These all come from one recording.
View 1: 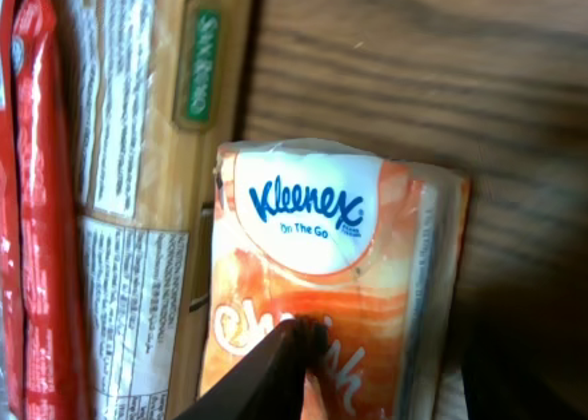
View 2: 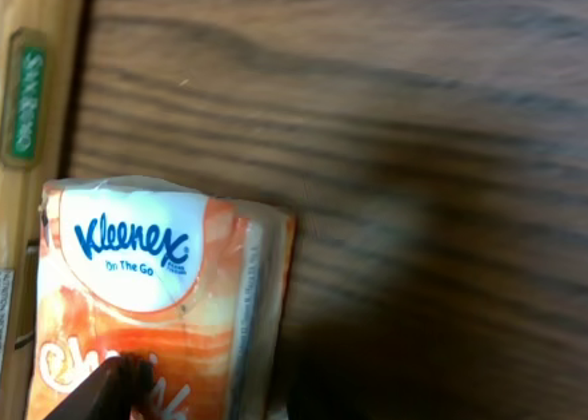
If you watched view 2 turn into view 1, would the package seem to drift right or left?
Right
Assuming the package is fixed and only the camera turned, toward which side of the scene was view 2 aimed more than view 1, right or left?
Right
